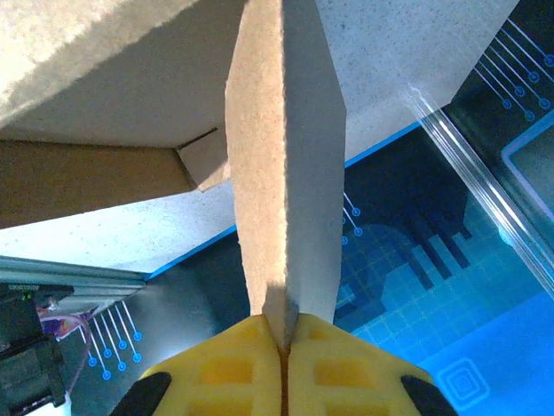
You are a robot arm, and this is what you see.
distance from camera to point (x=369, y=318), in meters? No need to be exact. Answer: about 0.69m
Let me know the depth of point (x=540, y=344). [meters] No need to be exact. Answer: about 0.64m
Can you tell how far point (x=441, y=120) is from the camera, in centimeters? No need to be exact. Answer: about 73cm
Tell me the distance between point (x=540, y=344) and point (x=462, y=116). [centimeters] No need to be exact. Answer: about 46cm
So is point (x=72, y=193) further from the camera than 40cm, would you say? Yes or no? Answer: no
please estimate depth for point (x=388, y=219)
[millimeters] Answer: about 734mm
